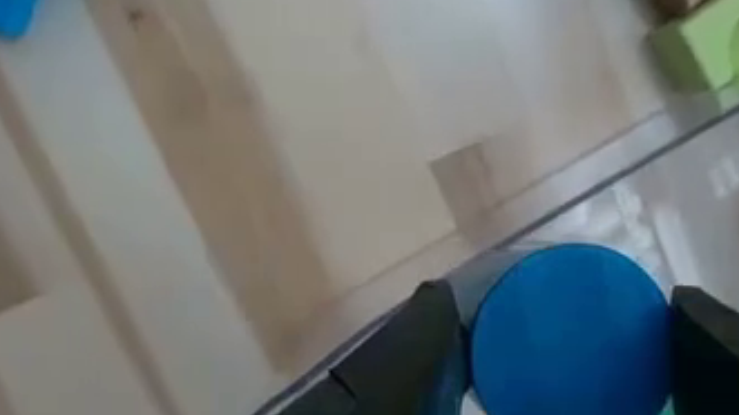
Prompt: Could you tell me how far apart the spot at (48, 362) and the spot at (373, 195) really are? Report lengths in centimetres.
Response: 13 cm.

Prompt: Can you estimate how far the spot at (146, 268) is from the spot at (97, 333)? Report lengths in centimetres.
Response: 3 cm.

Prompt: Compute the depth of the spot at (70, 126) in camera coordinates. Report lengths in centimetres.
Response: 28 cm.

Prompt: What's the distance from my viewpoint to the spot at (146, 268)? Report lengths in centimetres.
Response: 29 cm.

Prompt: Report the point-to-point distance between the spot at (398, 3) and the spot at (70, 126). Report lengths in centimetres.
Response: 13 cm.

